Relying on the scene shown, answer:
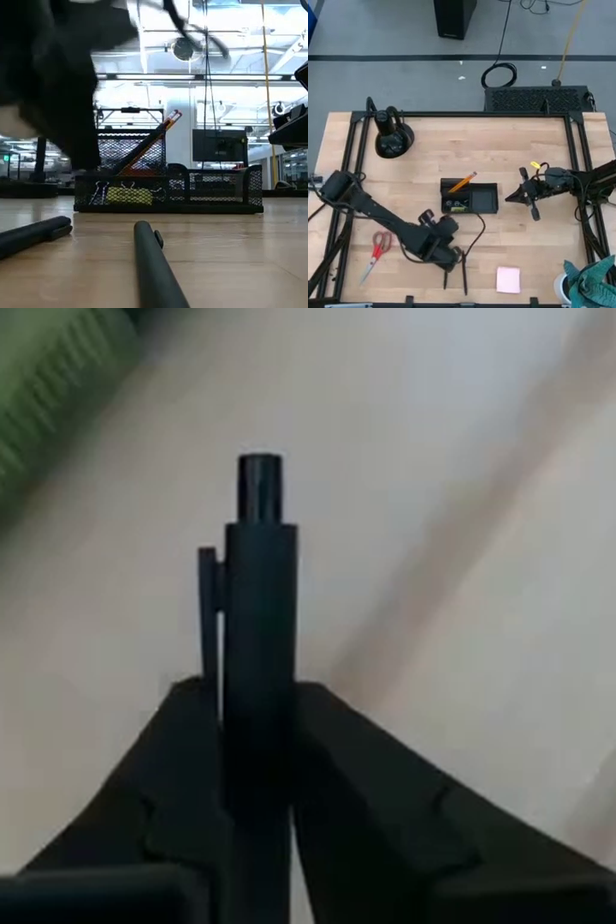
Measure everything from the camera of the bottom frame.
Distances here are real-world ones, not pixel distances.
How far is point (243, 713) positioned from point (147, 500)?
72mm

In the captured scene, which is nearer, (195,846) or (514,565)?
(195,846)

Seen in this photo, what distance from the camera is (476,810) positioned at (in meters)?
0.073

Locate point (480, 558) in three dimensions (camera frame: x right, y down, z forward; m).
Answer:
(0.032, -0.011, 0.153)

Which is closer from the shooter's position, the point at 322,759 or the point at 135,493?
the point at 322,759

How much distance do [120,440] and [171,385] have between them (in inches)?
0.61

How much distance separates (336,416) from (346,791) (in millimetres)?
97

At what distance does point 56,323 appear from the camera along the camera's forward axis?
0.140 metres

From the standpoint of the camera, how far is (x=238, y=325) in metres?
0.158

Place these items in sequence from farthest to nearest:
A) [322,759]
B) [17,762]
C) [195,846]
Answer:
[17,762] → [322,759] → [195,846]

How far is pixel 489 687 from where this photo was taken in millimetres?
150

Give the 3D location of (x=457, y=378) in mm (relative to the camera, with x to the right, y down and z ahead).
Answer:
(29, -47, 158)

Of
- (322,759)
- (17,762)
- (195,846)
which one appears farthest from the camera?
(17,762)

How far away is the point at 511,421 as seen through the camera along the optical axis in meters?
0.157

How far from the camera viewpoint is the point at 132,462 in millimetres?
153

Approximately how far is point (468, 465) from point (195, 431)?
5.4 centimetres

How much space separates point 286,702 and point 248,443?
0.074 m

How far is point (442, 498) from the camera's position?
6.09 inches

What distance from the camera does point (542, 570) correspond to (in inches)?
6.04

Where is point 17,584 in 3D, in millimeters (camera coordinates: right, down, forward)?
(-58, -6, 149)

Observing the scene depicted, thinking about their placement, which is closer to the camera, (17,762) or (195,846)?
(195,846)

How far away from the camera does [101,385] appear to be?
0.507ft
